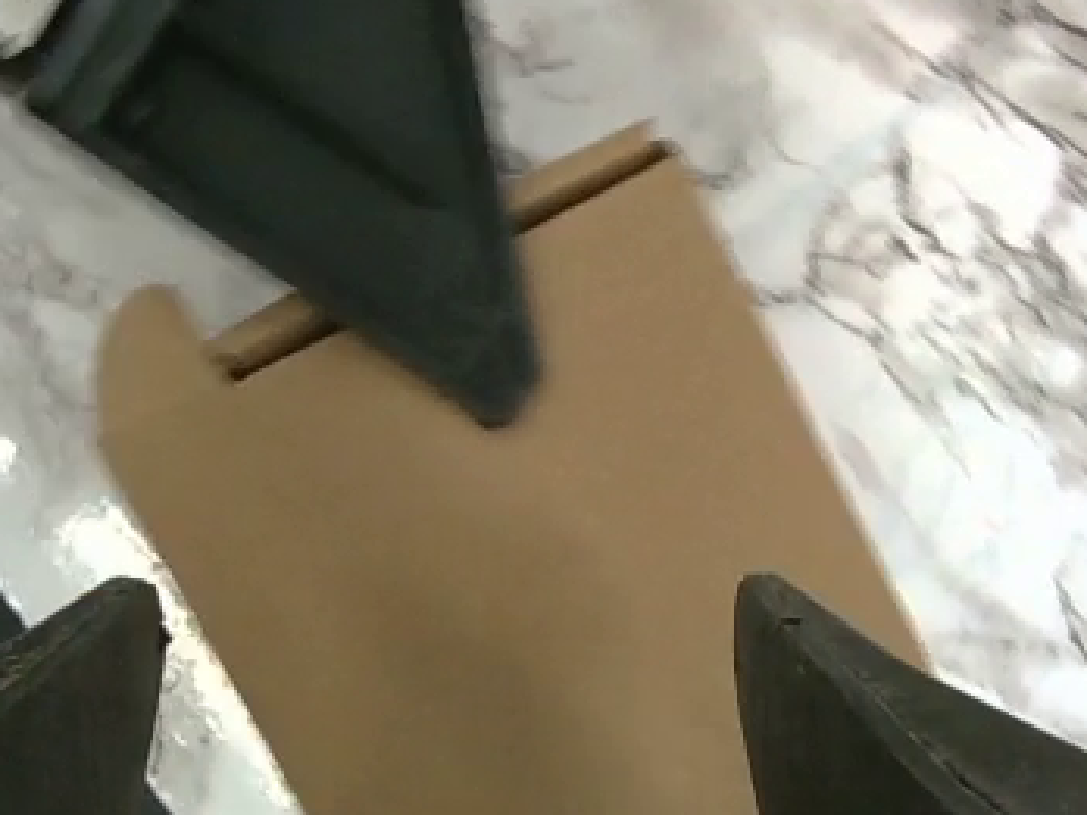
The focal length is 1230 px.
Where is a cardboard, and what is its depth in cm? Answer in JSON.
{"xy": [466, 626], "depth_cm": 19.9}
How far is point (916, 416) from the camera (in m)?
0.298
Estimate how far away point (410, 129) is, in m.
0.181
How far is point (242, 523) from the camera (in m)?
0.191
